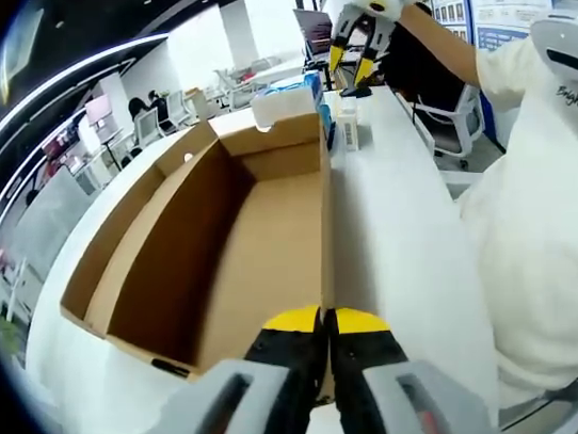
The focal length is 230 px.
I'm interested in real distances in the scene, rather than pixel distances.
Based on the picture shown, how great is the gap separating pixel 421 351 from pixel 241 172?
1.065 ft

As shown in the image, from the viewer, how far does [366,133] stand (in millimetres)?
388

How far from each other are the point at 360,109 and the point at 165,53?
5530mm

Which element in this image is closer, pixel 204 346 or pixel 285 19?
pixel 204 346

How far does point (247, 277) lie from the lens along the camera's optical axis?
22.3 centimetres

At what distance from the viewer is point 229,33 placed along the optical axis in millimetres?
3331

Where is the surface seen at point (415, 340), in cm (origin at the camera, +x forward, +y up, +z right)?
(13.4, -9.9, 9.4)

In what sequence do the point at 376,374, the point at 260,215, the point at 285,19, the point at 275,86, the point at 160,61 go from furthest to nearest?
the point at 160,61, the point at 285,19, the point at 275,86, the point at 260,215, the point at 376,374

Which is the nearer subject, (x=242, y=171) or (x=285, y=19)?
(x=242, y=171)

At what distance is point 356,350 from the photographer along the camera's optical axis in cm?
6.6

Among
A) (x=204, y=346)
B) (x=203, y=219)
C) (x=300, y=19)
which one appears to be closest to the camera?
(x=204, y=346)

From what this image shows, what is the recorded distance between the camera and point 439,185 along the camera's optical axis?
0.791ft

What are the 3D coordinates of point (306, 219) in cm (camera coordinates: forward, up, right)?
(26.2, -0.3, 2.1)

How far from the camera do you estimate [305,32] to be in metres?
0.63

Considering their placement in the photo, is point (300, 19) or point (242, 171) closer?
point (242, 171)

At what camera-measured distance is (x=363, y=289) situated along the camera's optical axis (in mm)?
183

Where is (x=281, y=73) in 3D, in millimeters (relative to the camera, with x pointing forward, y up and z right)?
(1772, 1327, -118)

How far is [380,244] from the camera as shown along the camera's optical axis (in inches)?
8.29

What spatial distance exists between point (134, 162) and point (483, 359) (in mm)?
1217

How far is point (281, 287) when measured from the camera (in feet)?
0.67

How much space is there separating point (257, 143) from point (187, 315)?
237 mm

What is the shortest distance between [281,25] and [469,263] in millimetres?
4772

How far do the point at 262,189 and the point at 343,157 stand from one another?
13.9 centimetres
